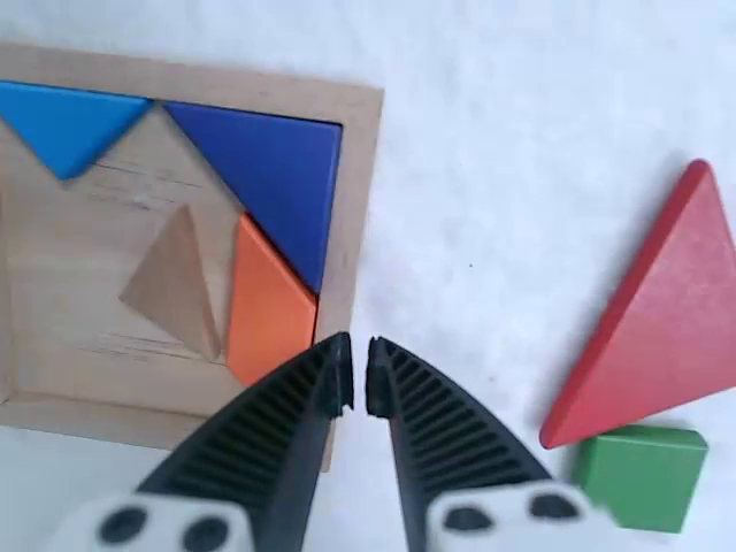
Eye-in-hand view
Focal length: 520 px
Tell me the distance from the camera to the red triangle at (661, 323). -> 5.8in
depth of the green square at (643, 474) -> 6.4in
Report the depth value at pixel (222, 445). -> 3.6in
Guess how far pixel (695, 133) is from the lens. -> 5.5in
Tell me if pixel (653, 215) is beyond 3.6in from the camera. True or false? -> True
